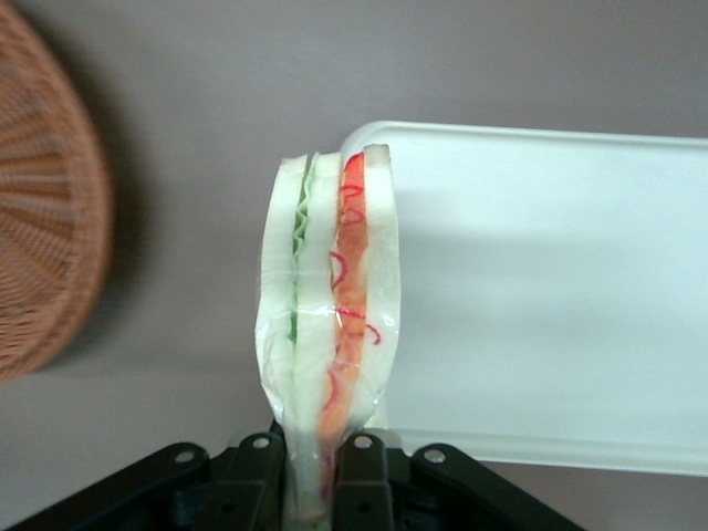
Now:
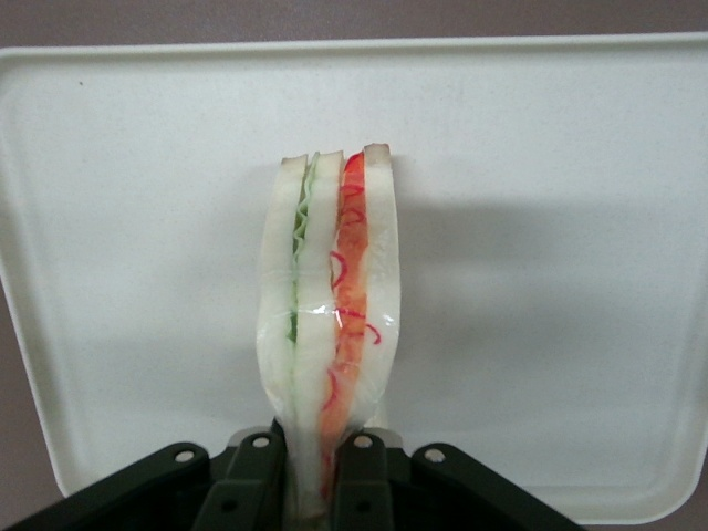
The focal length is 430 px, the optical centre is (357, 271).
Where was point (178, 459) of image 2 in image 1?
on the gripper
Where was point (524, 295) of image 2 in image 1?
[689, 307]
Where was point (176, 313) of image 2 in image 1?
[442, 301]
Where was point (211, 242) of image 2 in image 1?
[480, 253]
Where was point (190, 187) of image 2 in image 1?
[475, 215]
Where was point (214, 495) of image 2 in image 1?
on the gripper
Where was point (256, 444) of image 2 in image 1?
on the gripper
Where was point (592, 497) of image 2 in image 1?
out of view
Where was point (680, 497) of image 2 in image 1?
out of view
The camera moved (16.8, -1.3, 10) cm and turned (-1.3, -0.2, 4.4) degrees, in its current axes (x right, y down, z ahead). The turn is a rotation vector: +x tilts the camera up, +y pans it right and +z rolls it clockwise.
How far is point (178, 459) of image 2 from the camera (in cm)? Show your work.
In image 1: it moves with the camera, so can't triangulate
Estimated depth ≈ 10.7 cm
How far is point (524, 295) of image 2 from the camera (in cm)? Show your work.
In image 1: (689, 307)
Lens distortion: small
With the camera's turn undone = (689, 307) rotated by (1.3, 0.2, -4.4) degrees = (692, 272)
Shift in x = 692 − 524 = 168 px
Pixels from centre = 692 − 357 = 335 px
Depth = (focal length × move right − pixels from centre × move ahead) / shift = (430 × 16.8 − 335 × 10) / 168 = (7224 − 3350) / 168 = 3874 / 168 = 23.1 cm
